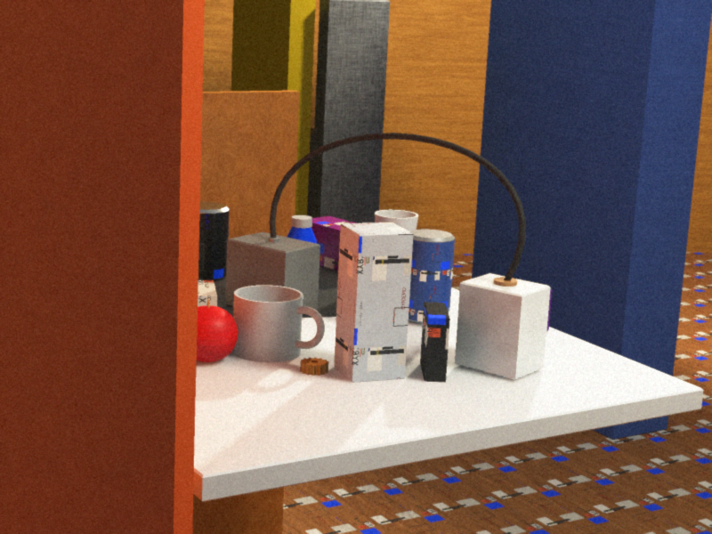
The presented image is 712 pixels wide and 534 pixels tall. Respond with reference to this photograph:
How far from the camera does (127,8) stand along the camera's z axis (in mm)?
1288

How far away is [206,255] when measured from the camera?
2.029m

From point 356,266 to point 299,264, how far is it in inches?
11.27

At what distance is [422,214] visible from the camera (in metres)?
5.216

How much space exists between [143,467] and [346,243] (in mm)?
402

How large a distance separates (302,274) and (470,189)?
3.425 meters

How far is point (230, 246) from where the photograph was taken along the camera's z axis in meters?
1.892

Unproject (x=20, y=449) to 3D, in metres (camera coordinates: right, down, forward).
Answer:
(-0.418, 0.226, 1.693)

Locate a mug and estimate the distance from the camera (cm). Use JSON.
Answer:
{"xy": [271, 323], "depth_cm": 166.2}

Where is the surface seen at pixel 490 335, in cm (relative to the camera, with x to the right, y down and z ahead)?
(16.4, 8.3, 165.5)

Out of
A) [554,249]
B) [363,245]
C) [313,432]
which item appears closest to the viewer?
[313,432]

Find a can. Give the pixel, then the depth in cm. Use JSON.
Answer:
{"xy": [430, 271], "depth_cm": 184.6}

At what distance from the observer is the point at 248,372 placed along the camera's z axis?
5.352 feet

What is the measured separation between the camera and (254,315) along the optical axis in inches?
65.43

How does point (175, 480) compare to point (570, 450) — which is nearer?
point (175, 480)

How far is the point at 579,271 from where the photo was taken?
11.113 ft

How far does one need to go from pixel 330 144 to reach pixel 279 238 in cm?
15.9

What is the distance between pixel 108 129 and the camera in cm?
135.6

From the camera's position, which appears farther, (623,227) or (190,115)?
(623,227)
